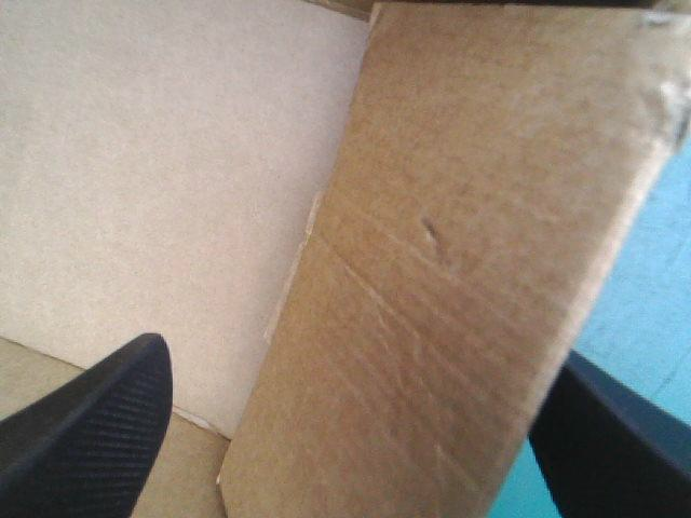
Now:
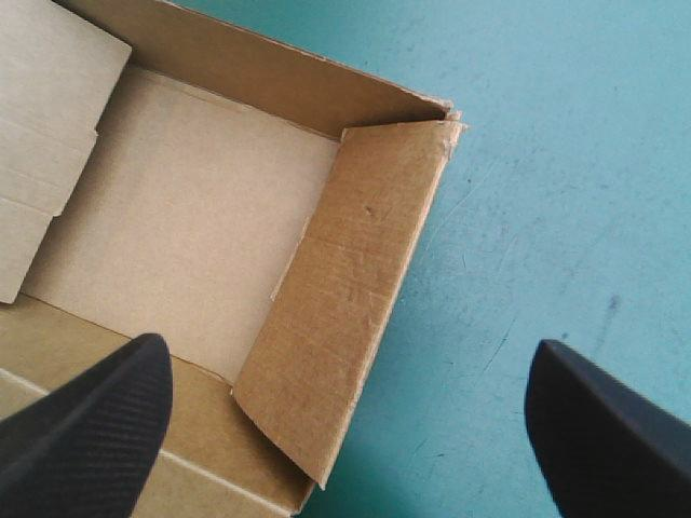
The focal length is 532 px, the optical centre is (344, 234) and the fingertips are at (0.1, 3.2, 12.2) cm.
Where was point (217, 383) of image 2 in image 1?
[203, 435]
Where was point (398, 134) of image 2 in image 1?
[508, 40]
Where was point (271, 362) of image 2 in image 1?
[266, 471]
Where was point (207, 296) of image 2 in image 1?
[171, 305]
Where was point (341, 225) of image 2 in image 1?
[375, 241]
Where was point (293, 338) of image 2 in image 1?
[296, 448]
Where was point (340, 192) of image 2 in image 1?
[371, 162]
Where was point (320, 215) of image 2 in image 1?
[335, 198]
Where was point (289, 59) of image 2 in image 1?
out of view
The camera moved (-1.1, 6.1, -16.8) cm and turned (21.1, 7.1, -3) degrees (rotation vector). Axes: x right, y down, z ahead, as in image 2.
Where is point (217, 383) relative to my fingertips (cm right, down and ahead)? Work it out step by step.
Match in image 1: (203, 435)
Lens distortion: small
Corrected for the turn = (203, 435) rotated by (-21.1, -7.1, 3) degrees = (61, 716)
Parallax in y = 716 - 383 = 333 px
Pixels from centre = 716 - 234 = 482 px
Depth = (focal length · move down - pixels from centre · move ahead) / parallax = (532 · 6.1 - 482 · (-16.8)) / 333 = (3245.2 - (-8097.6)) / 333 = 11342.8 / 333 = 34.1 cm
Right of the camera = (x - centre x) · depth / focal length = (217 - 344) · 34.1 / 532 = -8.1 cm
Down from the camera = (y - centre y) · depth / focal length = (383 - 234) · 34.1 / 532 = 9.6 cm
From the fingertips = (right, down, depth) - fingertips = (-8.1, 9.6, 34.1) - (0.1, 3.2, 12.2) = (-8.2, 6.4, 21.9) cm
Between the fingers? no
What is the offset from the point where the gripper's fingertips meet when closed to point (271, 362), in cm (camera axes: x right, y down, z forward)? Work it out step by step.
Match in image 1: (266, 471)
Lens distortion: small
Corrected for the turn = (266, 471) rotated by (-21.1, -7.1, 3) degrees = (139, 775)
Parallax in y = 775 - 362 = 413 px
Pixels from centre = 775 - 234 = 541 px
Depth = (focal length · move down - pixels from centre · move ahead) / parallax = (532 · 6.1 - 541 · (-16.8)) / 413 = (3245.2 - (-9088.8)) / 413 = 12334 / 413 = 29.9 cm
Right of the camera = (x - centre x) · depth / focal length = (271 - 344) · 29.9 / 532 = -4.1 cm
Down from the camera = (y - centre y) · depth / focal length = (362 - 234) · 29.9 / 532 = 7.2 cm
From the fingertips = (right, down, depth) - fingertips = (-4.1, 7.2, 29.9) - (0.1, 3.2, 12.2) = (-4.2, 4.0, 17.7) cm
Between the fingers? no
